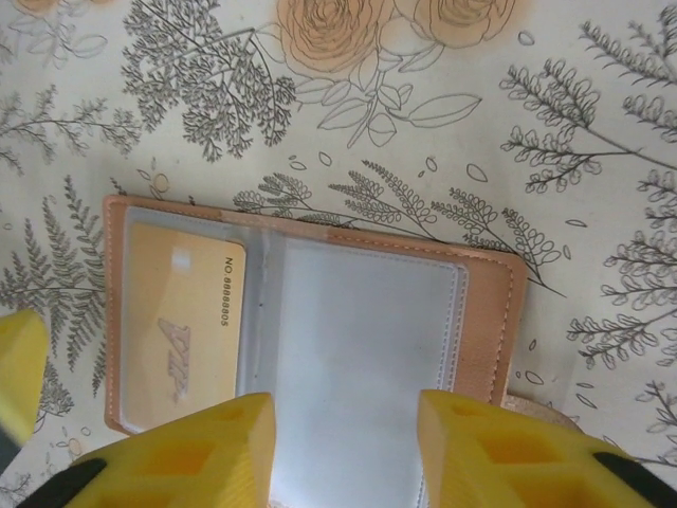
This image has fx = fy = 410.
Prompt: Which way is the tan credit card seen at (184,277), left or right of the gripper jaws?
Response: left

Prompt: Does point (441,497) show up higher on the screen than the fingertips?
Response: no

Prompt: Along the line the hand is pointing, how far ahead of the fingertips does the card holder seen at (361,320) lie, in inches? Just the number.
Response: 1.7

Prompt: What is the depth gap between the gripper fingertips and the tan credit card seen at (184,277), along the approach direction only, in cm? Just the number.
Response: 7.4

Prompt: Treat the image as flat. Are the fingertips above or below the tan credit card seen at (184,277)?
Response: below

